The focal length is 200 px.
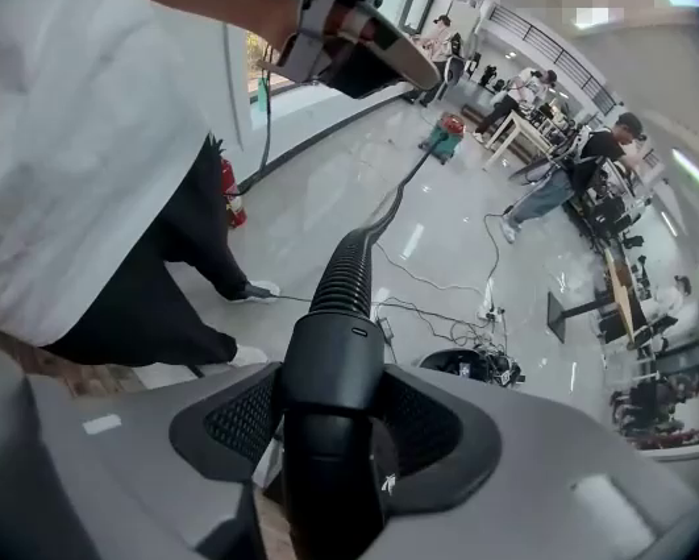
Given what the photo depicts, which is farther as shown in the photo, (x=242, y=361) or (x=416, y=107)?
(x=416, y=107)

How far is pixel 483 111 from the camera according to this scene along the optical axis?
9.600 feet

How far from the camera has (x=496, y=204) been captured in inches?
72.11

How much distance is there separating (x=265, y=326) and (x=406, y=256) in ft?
2.97

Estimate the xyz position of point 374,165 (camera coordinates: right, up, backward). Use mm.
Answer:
(223, 955, -1521)

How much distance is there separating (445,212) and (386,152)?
0.79 m

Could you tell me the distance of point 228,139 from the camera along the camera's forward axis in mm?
761

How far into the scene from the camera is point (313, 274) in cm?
104.5

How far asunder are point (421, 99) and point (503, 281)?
310.2 cm

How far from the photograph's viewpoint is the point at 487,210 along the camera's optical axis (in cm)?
172.7

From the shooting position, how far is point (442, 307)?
3.820ft

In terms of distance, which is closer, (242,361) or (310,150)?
(242,361)

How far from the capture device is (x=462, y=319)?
1.17 metres

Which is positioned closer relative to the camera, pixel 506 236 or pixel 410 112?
pixel 506 236

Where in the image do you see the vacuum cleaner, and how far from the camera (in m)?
(444, 139), 1.604 m

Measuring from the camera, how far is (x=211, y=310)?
0.84m

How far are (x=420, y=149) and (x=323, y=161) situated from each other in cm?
115.8

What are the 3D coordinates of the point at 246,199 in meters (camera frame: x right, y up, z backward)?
(-0.649, 0.508, -1.109)
